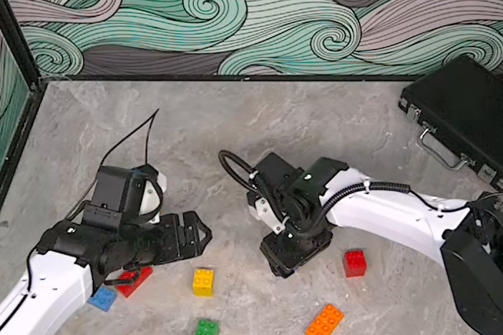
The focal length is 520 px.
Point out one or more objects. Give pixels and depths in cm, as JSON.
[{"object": "yellow square lego brick", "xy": [204, 280], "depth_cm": 88.0}, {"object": "green square lego brick", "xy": [206, 332], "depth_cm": 82.2}]
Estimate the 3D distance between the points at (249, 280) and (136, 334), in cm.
20.8
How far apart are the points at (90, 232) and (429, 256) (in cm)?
37.5
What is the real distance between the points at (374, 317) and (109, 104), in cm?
72.4
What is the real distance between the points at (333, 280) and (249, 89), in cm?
49.3
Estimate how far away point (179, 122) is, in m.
1.162
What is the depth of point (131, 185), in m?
0.662
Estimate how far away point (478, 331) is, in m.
0.539
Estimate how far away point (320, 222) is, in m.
0.668
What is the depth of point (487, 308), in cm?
50.8
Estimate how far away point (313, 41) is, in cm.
121.6
